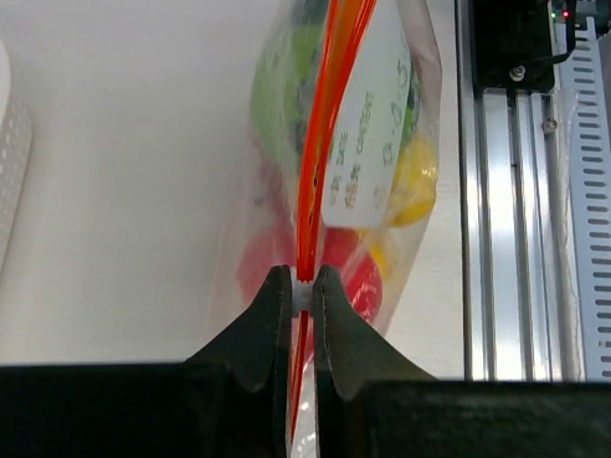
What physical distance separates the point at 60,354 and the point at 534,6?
479 millimetres

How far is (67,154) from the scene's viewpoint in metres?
0.390

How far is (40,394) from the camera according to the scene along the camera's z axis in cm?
3.3

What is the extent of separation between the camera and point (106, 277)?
370 mm

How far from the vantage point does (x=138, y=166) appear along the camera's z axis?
1.283 feet

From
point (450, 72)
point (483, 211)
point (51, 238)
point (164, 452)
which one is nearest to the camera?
point (164, 452)

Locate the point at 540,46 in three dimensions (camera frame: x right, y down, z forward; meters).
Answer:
(0.205, -0.159, 0.418)

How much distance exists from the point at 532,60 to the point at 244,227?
28.4cm

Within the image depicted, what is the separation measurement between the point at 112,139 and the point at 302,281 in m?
0.319

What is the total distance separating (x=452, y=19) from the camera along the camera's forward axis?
44.0 centimetres

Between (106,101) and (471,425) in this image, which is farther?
(106,101)

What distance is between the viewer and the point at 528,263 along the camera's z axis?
0.392 metres

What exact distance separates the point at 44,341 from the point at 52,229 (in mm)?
86

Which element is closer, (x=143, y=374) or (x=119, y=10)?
(x=143, y=374)

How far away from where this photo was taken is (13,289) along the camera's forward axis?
0.364 meters

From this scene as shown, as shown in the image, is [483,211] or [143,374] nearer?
[143,374]

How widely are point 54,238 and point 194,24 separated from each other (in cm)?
21.8

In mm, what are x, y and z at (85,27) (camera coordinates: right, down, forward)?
(-193, -176, 416)

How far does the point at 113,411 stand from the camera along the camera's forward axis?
33mm

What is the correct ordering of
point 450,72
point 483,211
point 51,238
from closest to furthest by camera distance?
point 51,238
point 483,211
point 450,72

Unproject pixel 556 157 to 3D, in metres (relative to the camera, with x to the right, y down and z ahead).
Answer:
(0.214, -0.061, 0.411)

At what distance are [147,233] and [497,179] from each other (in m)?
0.290

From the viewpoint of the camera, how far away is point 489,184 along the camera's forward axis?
0.406 meters
